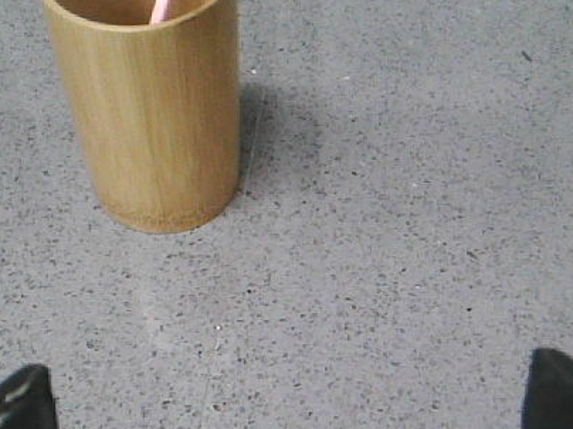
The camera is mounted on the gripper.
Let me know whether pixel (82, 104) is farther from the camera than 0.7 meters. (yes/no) no
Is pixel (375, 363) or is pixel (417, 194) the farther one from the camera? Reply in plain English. Between pixel (417, 194) and pixel (375, 363), the one that lies farther from the camera is pixel (417, 194).
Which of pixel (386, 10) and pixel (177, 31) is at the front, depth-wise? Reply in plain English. Looking at pixel (386, 10) and pixel (177, 31), what sits nearer the lens is pixel (177, 31).
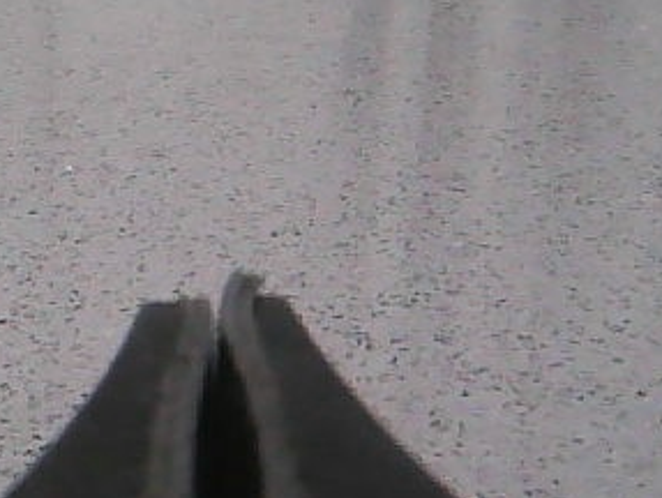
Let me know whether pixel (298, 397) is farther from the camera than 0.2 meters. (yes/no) no
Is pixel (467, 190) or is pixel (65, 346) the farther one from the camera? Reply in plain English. Between pixel (65, 346) and pixel (467, 190), the one that lies farther from the camera is pixel (467, 190).
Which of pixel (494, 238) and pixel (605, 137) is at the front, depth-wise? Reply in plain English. Looking at pixel (494, 238) and pixel (605, 137), what sits nearer the lens is pixel (494, 238).
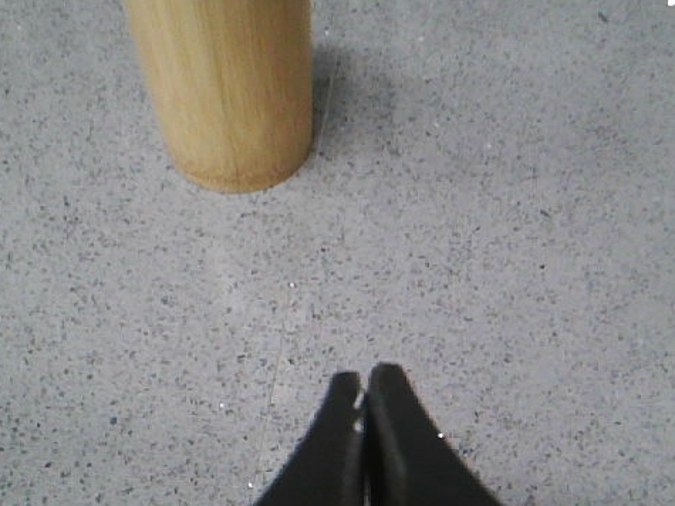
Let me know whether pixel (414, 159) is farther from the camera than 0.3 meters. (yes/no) yes
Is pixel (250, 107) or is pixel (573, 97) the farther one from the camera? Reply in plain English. Between pixel (573, 97) and pixel (250, 107), the one that lies farther from the camera is pixel (573, 97).
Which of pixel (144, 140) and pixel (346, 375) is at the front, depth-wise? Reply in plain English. Looking at pixel (144, 140) and pixel (346, 375), what sits nearer the lens is pixel (346, 375).
